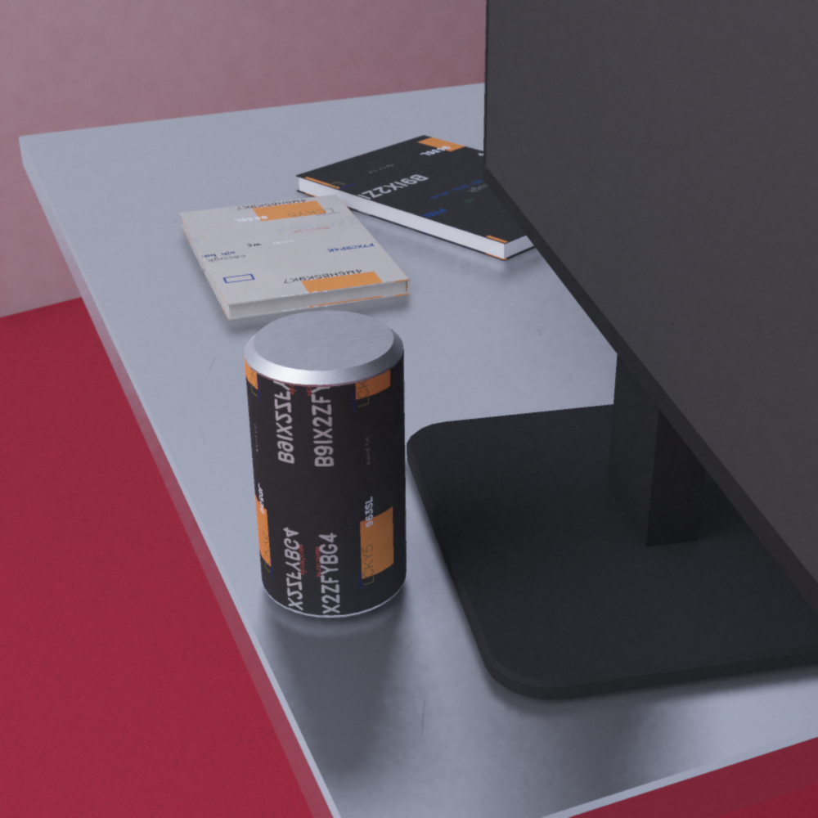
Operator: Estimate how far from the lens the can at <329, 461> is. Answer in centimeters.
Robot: 52.3
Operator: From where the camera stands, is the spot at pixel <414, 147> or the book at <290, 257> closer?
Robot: book at <290, 257>
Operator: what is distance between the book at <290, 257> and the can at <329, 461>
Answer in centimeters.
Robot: 41.0
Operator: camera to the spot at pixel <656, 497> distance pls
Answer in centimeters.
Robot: 58.2
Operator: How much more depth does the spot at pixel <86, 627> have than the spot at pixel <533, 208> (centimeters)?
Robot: 125.1
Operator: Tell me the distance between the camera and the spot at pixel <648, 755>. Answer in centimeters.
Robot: 49.1
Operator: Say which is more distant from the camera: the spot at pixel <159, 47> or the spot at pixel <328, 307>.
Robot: spot at pixel <159, 47>
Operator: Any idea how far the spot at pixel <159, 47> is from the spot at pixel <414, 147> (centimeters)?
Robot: 195.8
